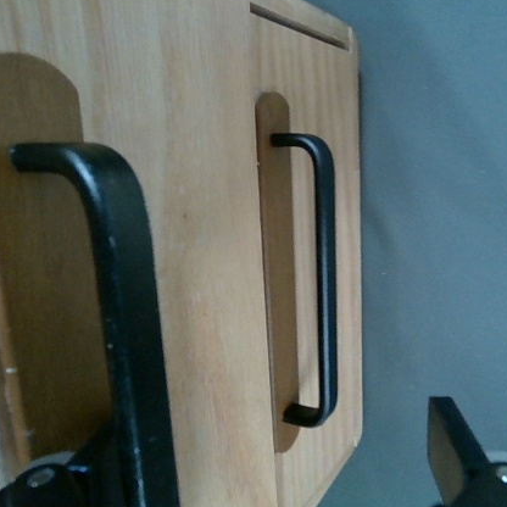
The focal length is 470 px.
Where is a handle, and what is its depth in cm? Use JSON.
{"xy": [98, 172], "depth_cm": 10.2}
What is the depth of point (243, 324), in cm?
23.6
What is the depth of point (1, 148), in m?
0.119
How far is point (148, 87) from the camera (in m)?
0.171
